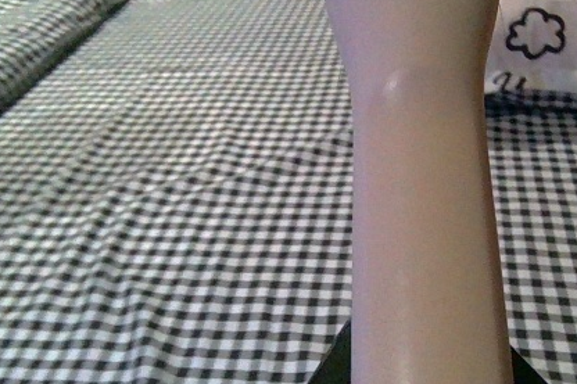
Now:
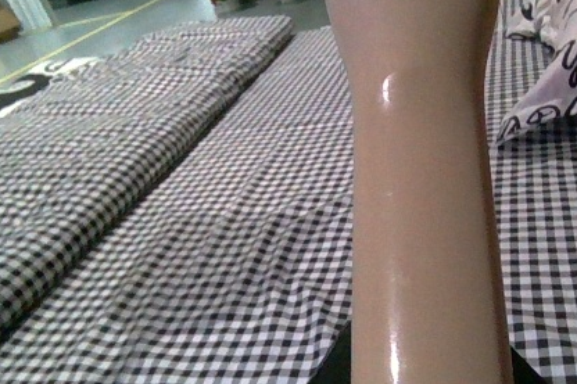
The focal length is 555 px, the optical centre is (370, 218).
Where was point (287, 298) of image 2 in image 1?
[112, 303]
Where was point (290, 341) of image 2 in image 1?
[106, 363]
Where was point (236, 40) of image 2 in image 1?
out of view
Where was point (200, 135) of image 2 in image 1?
[44, 72]
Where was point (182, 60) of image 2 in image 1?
out of view
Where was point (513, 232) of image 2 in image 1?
hidden
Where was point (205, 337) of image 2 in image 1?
[0, 352]
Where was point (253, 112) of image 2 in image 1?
[113, 49]
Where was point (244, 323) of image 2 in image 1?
[53, 335]
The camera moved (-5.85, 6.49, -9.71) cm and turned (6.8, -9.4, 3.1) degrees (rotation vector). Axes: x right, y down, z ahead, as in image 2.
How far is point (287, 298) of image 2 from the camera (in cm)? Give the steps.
Same point in image 1: (112, 303)
Lens distortion: small
With the camera's turn undone = (112, 303) rotated by (-6.8, 9.4, -3.1) degrees = (217, 376)
Disparity in y = 376 - 298 = 78 px
Pixels from centre = 376 - 218 = 158 px
Depth = (focal length × move down - pixels from centre × move ahead) / disparity = (555 × 6.49 - 158 × (-9.71)) / 78 = (3601.95 - (-1534.18)) / 78 = 5136.13 / 78 = 65.8 cm
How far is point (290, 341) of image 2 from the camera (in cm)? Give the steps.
Same point in image 1: (106, 363)
Lens distortion: small
With the camera's turn undone = (106, 363) rotated by (-6.8, 9.4, -3.1) degrees = (212, 436)
Disparity in y = 436 - 341 = 95 px
Pixels from centre = 436 - 218 = 218 px
Depth = (focal length × move down - pixels from centre × move ahead) / disparity = (555 × 6.49 - 218 × (-9.71)) / 95 = (3601.95 - (-2116.78)) / 95 = 5718.73 / 95 = 60.2 cm
